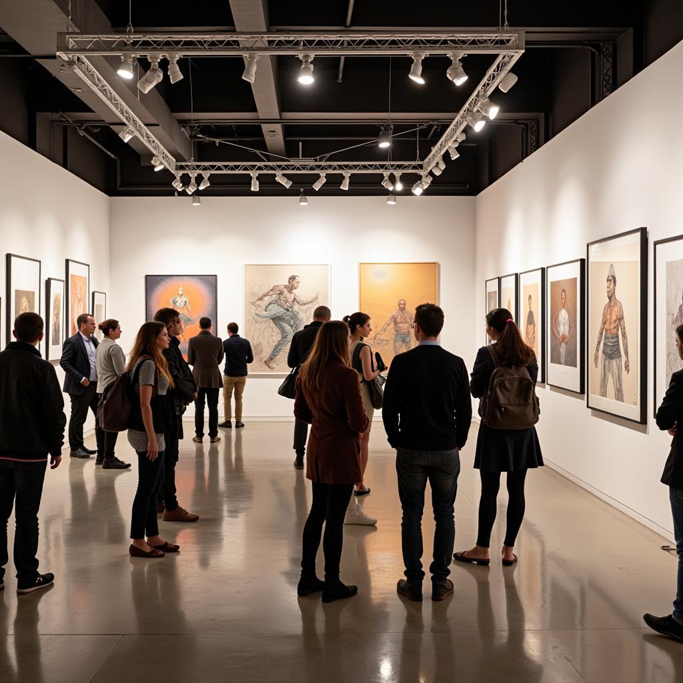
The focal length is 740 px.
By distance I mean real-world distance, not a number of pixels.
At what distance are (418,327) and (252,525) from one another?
2.57 m

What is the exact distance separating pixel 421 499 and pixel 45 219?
283 inches

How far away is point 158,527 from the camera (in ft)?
19.3

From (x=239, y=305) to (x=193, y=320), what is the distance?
2.73 ft

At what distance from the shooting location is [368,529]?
592 centimetres

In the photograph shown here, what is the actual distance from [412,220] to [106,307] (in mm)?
5506

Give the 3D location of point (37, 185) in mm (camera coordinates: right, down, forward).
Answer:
(-3773, -1938, 9227)

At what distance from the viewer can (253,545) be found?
5484 mm

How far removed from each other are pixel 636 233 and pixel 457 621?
3.66m

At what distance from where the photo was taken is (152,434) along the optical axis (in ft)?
16.0

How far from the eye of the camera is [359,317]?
623 centimetres

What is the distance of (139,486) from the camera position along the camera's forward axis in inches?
196

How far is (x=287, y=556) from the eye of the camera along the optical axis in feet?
17.1

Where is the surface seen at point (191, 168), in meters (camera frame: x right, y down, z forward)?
(-2.30, -2.66, 11.46)

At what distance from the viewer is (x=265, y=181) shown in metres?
13.1

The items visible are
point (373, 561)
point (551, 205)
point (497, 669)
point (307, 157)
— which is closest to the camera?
point (497, 669)

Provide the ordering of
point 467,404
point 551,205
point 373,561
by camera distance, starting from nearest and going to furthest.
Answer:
point 467,404
point 373,561
point 551,205

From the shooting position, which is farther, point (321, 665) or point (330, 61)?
point (330, 61)

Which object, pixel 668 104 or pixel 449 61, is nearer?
pixel 668 104

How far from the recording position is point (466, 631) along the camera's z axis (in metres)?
3.88

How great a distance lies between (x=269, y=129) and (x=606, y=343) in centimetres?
587

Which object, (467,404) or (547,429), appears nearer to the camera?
(467,404)

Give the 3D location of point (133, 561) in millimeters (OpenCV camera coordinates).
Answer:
(-1425, 1507, 5090)
